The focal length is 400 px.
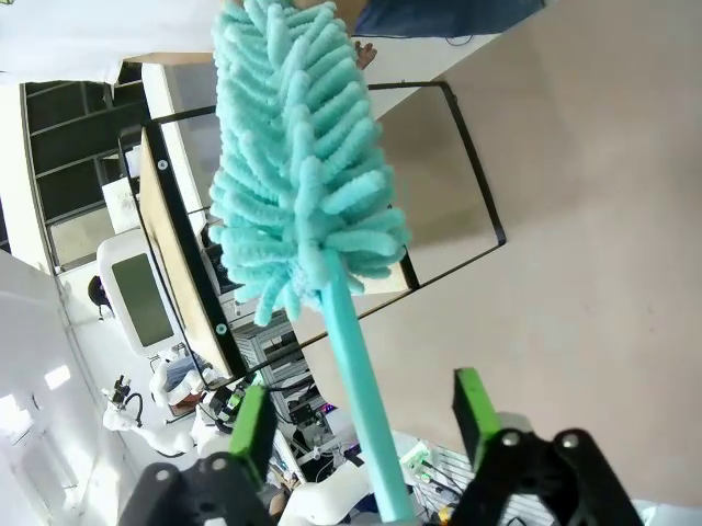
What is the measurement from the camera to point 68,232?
423.7cm

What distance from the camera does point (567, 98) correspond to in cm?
32.0

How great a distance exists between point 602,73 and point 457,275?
377 millimetres

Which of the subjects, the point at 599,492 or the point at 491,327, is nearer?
the point at 599,492

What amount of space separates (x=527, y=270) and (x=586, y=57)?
0.869ft

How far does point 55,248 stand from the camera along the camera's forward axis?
417.1 cm

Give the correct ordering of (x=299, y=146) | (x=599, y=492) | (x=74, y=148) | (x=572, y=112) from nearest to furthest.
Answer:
(x=599, y=492), (x=299, y=146), (x=572, y=112), (x=74, y=148)

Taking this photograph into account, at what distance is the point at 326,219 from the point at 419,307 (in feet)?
2.019

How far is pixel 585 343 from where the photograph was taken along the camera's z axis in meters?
0.405

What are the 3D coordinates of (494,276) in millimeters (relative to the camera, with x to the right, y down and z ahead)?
(205, 2, 521)

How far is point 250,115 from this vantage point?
14.8cm

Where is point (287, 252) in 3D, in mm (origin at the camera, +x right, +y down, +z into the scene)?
(-22, -9, 152)

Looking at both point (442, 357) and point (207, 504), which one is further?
point (442, 357)

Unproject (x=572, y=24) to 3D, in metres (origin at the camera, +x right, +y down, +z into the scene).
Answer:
(0.212, -0.234, 0.276)

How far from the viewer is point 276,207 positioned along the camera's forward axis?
0.151 m

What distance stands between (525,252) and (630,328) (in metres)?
0.160

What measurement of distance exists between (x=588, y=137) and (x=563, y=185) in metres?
0.064

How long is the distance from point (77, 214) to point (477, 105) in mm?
5243

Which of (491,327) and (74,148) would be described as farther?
(74,148)

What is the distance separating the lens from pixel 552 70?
321mm

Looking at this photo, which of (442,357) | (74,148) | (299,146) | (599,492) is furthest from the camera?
(74,148)

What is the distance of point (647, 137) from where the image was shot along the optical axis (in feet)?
0.846

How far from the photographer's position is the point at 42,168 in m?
3.909
